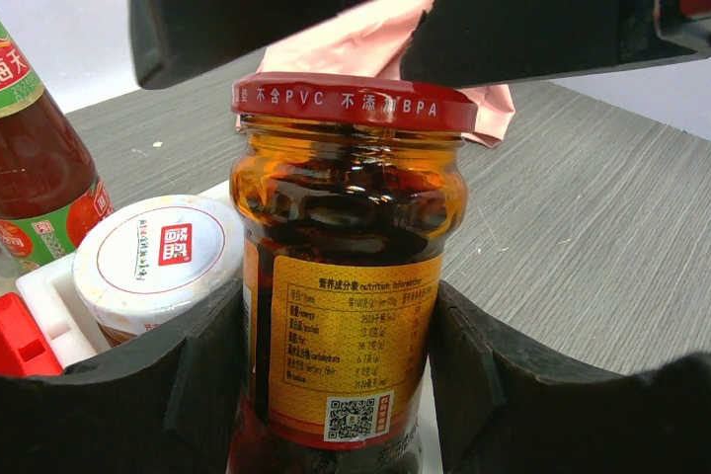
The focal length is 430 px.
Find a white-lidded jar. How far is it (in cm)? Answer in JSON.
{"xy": [160, 254], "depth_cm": 15.0}
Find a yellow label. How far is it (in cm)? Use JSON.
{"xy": [350, 311], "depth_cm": 9.9}
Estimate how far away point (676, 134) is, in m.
0.416
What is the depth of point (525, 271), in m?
0.284
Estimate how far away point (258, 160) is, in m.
0.099
